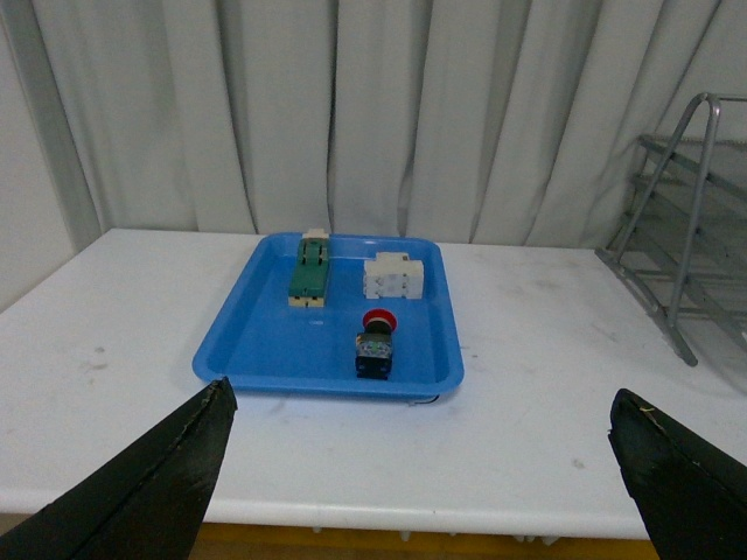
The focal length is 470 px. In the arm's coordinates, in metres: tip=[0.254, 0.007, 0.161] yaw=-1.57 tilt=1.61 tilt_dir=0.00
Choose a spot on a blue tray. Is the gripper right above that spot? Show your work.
Blue tray: pixel (269, 351)
Where the gripper would land: below the image
Offset right in the image ≈ -0.111 m
Offset up in the image ≈ 0.337 m
Image right, in the arm's axes = (cos(yaw), sin(yaw)) = (cos(-1.57), sin(-1.57)) = (0.001, -1.000)
Image up, in the arm's axes = (-sin(yaw), cos(yaw)) = (1.000, 0.001)
Move = offset right × image right + offset up × image up = -0.111 × (0.001, -1.000) + 0.337 × (1.000, 0.001) = (0.337, 0.111) m
Target = tip + move = (0.254, 0.007) + (0.337, 0.111) = (0.591, 0.118) m
Length of the move = √(0.337² + 0.111²) = 0.355 m
Lined up (within 0.02 m)? 0.355 ≥ 0.02, so no
